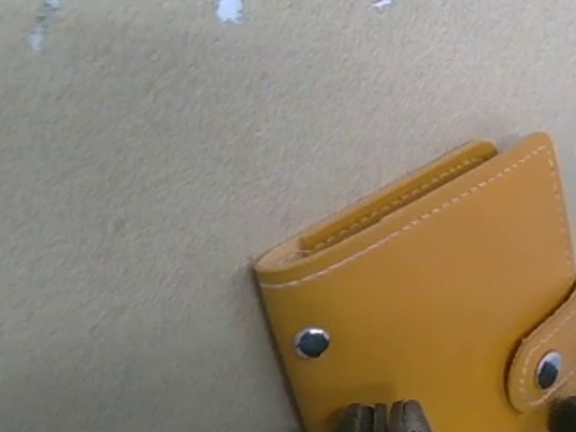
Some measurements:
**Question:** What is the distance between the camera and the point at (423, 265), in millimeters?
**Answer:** Somewhere near 153 mm.

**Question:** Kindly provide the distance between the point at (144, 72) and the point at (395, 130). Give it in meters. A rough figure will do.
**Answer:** Straight line: 0.06 m.

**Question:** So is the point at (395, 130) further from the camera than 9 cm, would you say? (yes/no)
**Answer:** yes

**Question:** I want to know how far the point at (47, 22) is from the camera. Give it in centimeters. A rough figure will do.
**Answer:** I'd say 12 cm.

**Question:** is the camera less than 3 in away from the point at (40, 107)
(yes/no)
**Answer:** no

